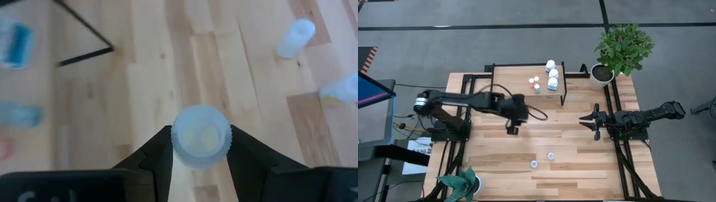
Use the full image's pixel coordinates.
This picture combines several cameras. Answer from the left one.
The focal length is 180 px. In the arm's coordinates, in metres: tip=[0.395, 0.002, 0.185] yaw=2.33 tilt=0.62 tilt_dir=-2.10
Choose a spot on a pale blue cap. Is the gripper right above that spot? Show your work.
Pale blue cap: at (201, 137)
Where the gripper would land: (197, 134)
Offset right in the image ≈ 0.004 m
Offset up in the image ≈ -0.003 m
Image right, in the arm's axes = (cos(yaw), sin(yaw)) = (cos(2.33), sin(2.33)) = (-0.688, 0.725)
Image up, in the arm's axes = (-sin(yaw), cos(yaw)) = (-0.725, -0.688)
Move = offset right × image right + offset up × image up = 0.004 × (-0.688, 0.725) + (-0.003) × (-0.725, -0.688) = (-0.001, 0.005) m
New position = tip + move = (0.395, 0.002) + (-0.001, 0.005) = (0.394, 0.007) m
Distance to move = √((-0.001)² + 0.005²) = 0.005 m
Lined up (within 0.02 m)? 0.005 < 0.02, so yes
